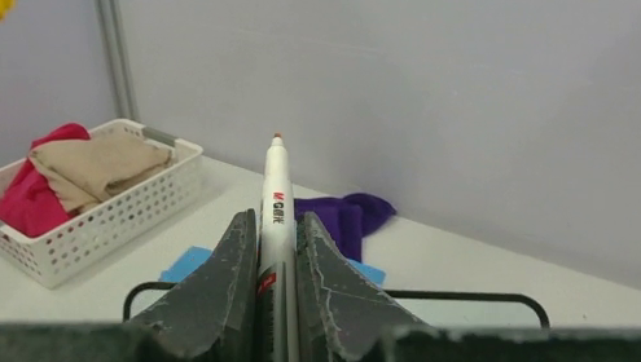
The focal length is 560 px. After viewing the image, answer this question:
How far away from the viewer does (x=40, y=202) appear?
72.4 cm

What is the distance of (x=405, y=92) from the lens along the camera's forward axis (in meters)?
0.746

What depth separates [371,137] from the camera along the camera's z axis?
805mm

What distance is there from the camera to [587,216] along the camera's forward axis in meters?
0.700

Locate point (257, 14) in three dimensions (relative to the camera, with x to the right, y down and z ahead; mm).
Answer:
(-94, -244, 806)

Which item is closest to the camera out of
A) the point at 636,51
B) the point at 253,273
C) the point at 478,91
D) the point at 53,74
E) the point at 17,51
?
the point at 253,273

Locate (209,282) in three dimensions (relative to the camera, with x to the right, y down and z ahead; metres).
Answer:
(-0.019, 0.017, 0.095)

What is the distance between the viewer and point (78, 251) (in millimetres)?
695

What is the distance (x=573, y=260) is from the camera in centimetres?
73.5

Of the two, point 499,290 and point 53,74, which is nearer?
point 499,290

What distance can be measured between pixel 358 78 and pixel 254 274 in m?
0.695

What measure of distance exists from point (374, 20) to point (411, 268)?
1.058ft

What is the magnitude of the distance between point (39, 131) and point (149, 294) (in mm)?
617

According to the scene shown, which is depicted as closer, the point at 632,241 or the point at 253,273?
the point at 253,273

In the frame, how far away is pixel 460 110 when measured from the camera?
0.722 meters

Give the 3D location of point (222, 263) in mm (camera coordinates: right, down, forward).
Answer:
(-19, 15, 104)

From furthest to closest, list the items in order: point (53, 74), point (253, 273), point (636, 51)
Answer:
point (53, 74)
point (636, 51)
point (253, 273)

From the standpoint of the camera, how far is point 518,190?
0.730 metres

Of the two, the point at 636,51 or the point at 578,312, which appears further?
the point at 578,312

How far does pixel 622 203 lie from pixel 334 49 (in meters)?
0.403

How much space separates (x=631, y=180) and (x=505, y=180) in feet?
0.456

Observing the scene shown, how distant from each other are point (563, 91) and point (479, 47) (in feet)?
0.350

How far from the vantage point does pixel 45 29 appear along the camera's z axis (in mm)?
858
